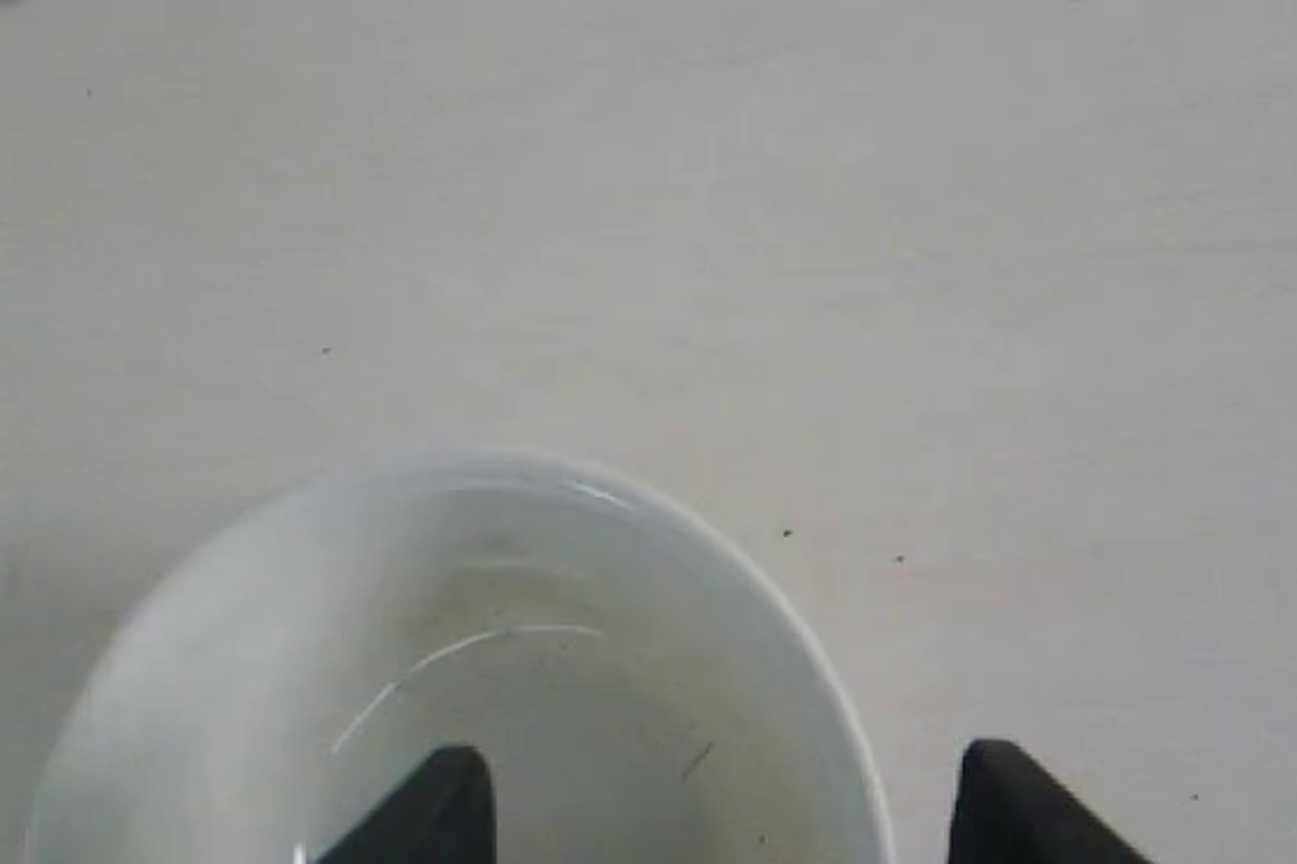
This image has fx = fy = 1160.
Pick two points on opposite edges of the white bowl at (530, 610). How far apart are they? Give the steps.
Actual size ≈ 12.1 cm
Edge pixels: (41, 792), (879, 792)
Apparent size = 879 - 41 = 838 px
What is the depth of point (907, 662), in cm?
20.4
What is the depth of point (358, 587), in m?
0.19
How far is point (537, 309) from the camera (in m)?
0.23
